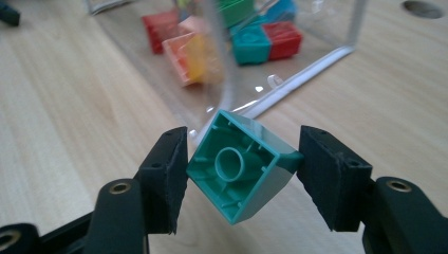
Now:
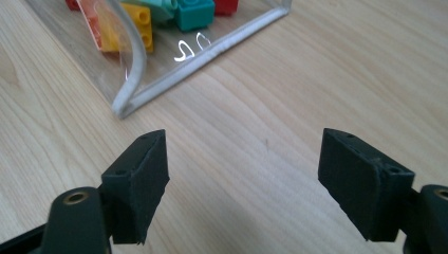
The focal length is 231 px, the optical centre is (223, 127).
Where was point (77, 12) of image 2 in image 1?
[160, 55]
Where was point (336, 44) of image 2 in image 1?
[409, 81]
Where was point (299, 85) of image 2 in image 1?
[374, 123]
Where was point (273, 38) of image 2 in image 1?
[340, 76]
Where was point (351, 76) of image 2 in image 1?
[431, 114]
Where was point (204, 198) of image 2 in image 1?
[287, 240]
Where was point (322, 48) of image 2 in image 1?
[394, 85]
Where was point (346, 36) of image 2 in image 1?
[418, 72]
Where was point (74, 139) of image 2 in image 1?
hidden
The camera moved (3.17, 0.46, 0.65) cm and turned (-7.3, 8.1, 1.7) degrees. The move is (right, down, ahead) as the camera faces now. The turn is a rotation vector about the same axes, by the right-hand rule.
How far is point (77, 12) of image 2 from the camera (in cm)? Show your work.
In image 1: (160, 55)
Lens distortion: small
With the camera's turn undone = (160, 55) rotated by (7.3, -8.1, -1.7) degrees = (116, 19)
Disparity in x = 116 - 77 = 39 px
Pixels from centre = 116 - 223 = -107 px
Depth = (focal length * move right - pixels from centre * move ahead) / disparity = (231 * 3.17 - (-107) * 0.65) / 39 = (732.27 - (-69.55)) / 39 = 801.82 / 39 = 20.6 cm
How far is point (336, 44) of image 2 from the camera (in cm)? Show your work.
In image 1: (409, 81)
Lens distortion: small
With the camera's turn undone = (409, 81) rotated by (7.3, -8.1, -1.7) degrees = (364, 51)
Disparity in x = 364 - 336 = 28 px
Pixels from centre = 364 - 223 = 141 px
Depth = (focal length * move right - pixels from centre * move ahead) / disparity = (231 * 3.17 - 141 * 0.65) / 28 = (732.27 - 91.65) / 28 = 640.62 / 28 = 22.9 cm
